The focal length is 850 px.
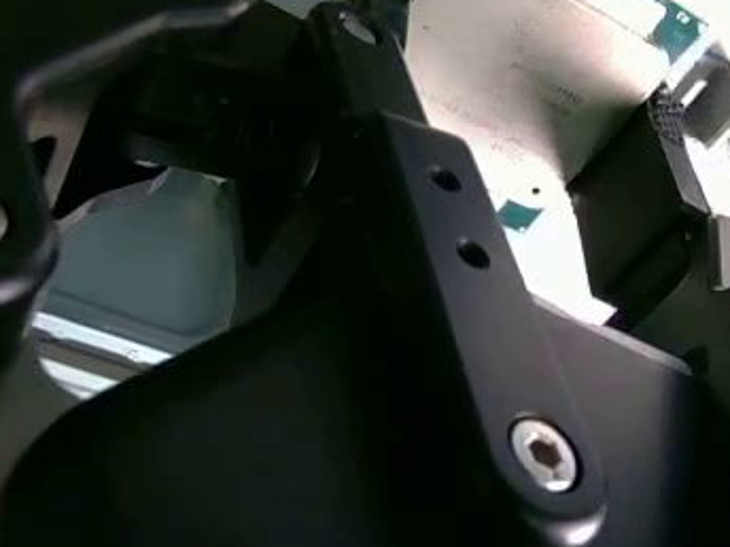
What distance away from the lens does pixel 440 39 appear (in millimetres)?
141

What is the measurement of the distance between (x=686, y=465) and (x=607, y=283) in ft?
0.198

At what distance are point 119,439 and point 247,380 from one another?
12 mm

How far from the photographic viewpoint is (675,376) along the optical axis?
0.313 feet

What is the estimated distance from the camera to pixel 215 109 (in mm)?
106

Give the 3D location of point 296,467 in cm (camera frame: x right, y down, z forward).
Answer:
(-0.5, 1.5, 6.8)

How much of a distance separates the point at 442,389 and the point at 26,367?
34 millimetres

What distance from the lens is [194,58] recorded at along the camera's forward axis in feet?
0.336

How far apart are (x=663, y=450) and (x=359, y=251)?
0.038 meters

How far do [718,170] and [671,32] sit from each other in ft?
0.856

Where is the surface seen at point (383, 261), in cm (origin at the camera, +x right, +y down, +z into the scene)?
(0.2, -0.1, 8.4)

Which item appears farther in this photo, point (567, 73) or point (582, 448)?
point (567, 73)

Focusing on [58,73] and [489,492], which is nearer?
[489,492]

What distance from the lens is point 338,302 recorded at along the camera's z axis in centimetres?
8.3

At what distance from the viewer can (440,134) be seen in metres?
0.096

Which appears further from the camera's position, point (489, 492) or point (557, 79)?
point (557, 79)

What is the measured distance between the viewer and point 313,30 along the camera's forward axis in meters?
0.109

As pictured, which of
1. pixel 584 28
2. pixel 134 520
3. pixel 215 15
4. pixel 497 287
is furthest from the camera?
pixel 584 28

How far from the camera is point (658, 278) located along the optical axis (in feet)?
0.430

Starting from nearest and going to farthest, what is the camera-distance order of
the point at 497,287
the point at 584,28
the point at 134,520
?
the point at 134,520 < the point at 497,287 < the point at 584,28

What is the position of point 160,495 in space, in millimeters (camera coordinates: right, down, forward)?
(-14, 16, 62)

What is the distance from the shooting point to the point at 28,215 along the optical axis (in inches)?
2.75

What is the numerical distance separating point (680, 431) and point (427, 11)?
0.081 m
